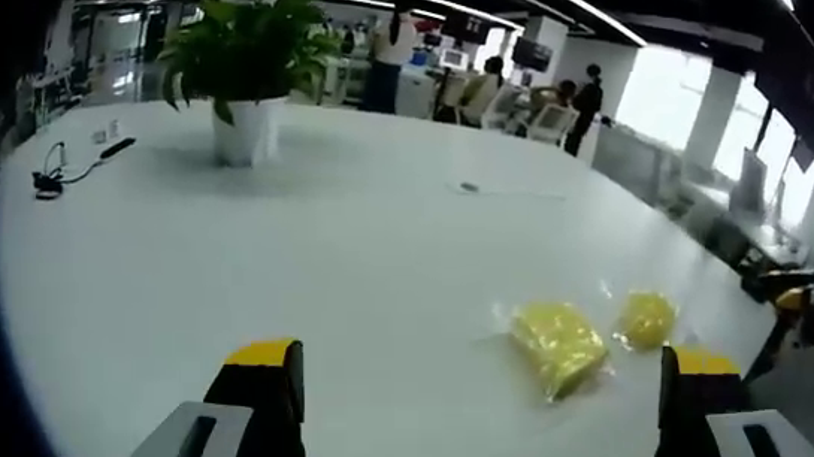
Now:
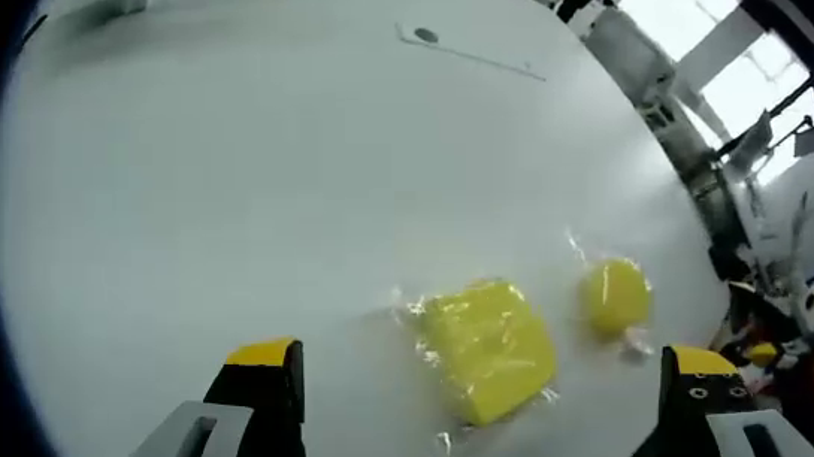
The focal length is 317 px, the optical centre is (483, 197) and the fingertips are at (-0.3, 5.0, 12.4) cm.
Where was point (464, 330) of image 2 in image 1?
[541, 326]
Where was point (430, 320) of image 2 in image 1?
[521, 321]
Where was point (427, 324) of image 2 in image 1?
[520, 323]
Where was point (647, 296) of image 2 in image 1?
[676, 316]
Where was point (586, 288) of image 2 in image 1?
[623, 318]
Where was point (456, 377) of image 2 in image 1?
[542, 352]
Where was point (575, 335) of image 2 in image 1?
[623, 345]
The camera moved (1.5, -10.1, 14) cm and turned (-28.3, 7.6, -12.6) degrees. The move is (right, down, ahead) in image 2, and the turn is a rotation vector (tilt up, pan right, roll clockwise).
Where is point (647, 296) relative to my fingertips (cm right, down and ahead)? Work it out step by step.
Same point in image 1: (676, 316)
Lens distortion: too large to triangulate
Depth ≈ 30.1 cm
Right of the camera ≈ 18.0 cm
Down from the camera ≈ 10.9 cm
From the fingertips = (right, down, depth) - fingertips = (18.0, 10.9, 30.1) - (-0.3, 5.0, 12.4) = (18.3, 5.9, 17.7) cm
Between the fingers? no
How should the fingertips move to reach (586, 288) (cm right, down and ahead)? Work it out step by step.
Same point in image 1: (623, 318)
Lens distortion: too large to triangulate
Depth ≈ 31.1 cm
Right of the camera ≈ 10.8 cm
Down from the camera ≈ 9.7 cm
From the fingertips = (right, down, depth) - fingertips = (10.8, 9.7, 31.1) - (-0.3, 5.0, 12.4) = (11.1, 4.7, 18.7) cm
Between the fingers? no
